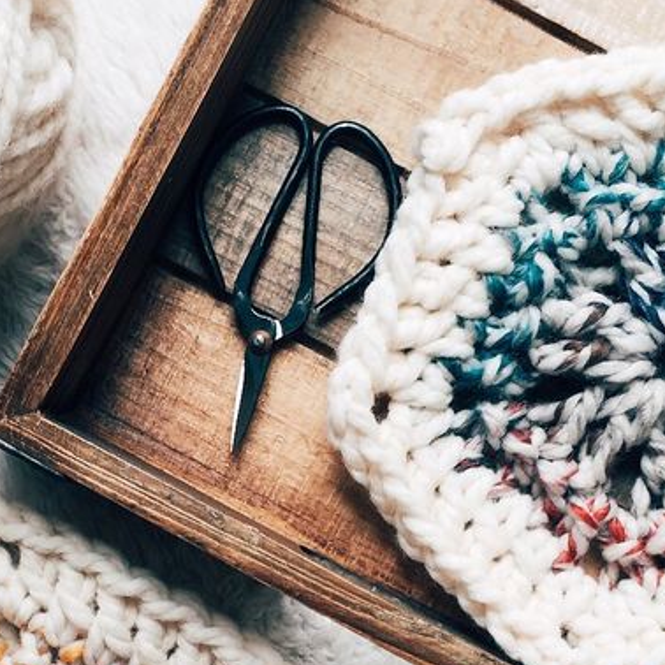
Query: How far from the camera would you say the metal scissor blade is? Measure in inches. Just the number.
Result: 26.7
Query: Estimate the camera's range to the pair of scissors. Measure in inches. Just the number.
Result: 26.8
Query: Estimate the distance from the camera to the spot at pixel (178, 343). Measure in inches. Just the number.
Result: 26.9
